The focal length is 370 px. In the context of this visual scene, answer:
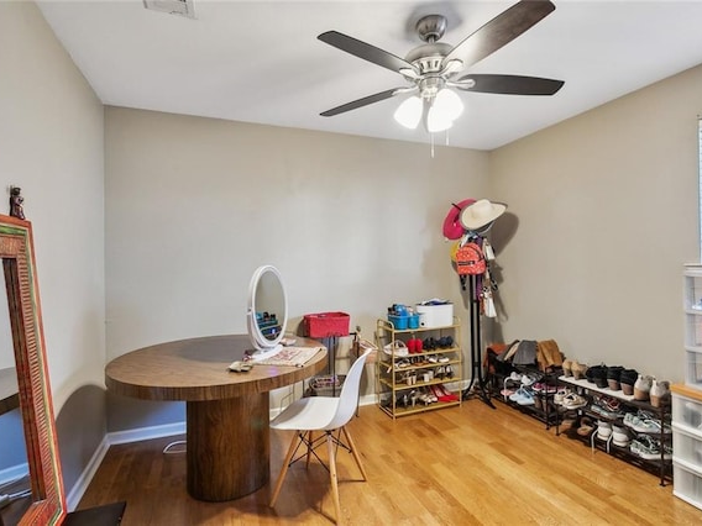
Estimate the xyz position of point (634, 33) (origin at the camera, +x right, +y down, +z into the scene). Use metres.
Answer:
(1.46, -1.18, 1.85)

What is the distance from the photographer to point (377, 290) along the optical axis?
348cm

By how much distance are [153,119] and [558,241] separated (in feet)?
11.2

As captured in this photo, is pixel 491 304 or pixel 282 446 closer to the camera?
pixel 282 446

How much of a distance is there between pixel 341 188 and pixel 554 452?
103 inches

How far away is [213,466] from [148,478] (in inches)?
23.6

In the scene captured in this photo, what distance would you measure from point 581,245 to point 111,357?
371 centimetres

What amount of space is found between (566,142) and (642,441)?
2280mm

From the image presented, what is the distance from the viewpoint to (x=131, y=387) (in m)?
1.63

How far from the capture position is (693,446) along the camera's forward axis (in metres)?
1.94

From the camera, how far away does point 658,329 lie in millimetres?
2417

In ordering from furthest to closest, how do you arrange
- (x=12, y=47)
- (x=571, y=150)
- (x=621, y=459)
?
(x=571, y=150), (x=621, y=459), (x=12, y=47)

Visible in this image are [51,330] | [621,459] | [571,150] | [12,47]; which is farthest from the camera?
[571,150]

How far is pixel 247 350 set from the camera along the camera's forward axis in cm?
226

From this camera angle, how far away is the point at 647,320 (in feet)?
8.14

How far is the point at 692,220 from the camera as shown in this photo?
222 centimetres

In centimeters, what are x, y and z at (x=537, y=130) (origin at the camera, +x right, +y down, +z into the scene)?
(169, -121, 330)

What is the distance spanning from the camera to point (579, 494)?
2.04m

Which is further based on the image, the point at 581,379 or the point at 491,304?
the point at 491,304

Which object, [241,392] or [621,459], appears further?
[621,459]

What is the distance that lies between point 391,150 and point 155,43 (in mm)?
2127

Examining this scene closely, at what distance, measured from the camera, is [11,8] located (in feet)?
4.76

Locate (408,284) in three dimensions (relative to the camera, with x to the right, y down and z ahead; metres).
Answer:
(0.57, 0.21, 3.59)
